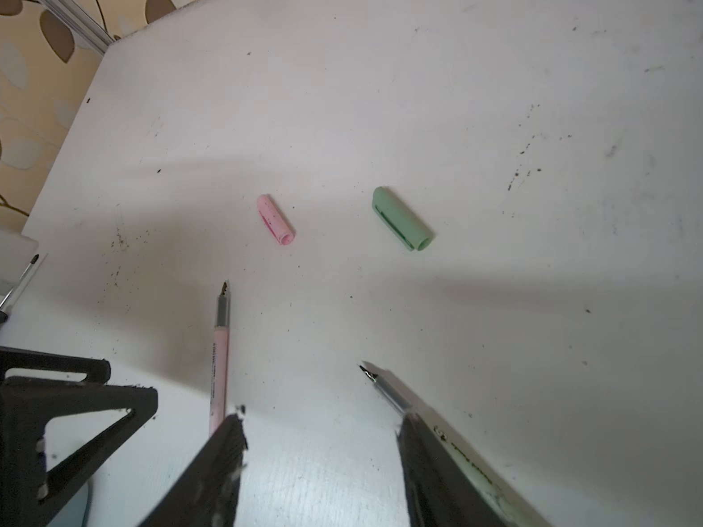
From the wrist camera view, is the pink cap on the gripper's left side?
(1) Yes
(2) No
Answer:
1
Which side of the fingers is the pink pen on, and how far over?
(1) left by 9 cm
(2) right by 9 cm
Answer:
1
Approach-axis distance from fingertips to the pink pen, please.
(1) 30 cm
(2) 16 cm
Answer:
2
